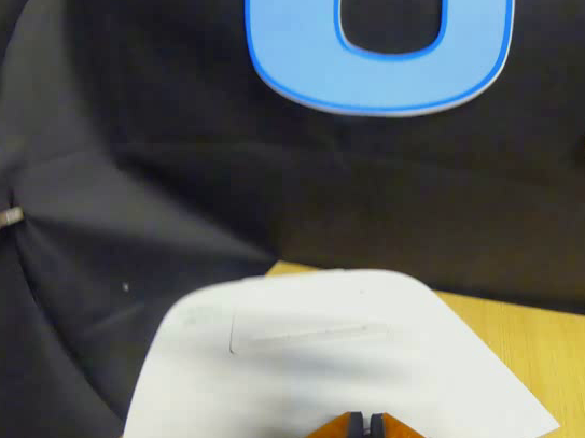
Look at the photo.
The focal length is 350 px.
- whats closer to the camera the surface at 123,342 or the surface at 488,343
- the surface at 488,343
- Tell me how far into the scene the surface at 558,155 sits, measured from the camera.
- 11 in
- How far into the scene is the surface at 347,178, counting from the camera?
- 16 in
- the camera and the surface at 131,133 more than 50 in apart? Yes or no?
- no
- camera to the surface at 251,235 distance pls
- 22 in
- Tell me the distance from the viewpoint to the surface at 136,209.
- 22 in
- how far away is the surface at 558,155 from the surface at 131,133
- 22 in
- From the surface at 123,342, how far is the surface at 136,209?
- 12 in
